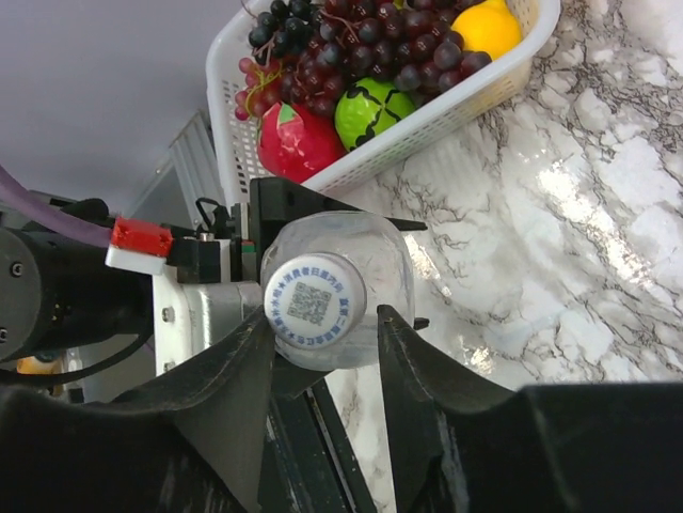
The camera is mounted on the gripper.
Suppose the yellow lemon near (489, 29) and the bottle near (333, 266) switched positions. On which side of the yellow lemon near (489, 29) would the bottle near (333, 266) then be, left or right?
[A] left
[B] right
[B]
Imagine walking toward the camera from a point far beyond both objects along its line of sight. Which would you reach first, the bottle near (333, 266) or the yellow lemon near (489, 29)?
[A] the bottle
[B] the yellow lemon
[B]
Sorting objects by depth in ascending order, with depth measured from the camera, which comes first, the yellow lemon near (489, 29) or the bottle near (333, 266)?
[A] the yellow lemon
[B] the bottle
[B]
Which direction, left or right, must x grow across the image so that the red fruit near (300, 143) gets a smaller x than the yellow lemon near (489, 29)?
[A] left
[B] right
[B]
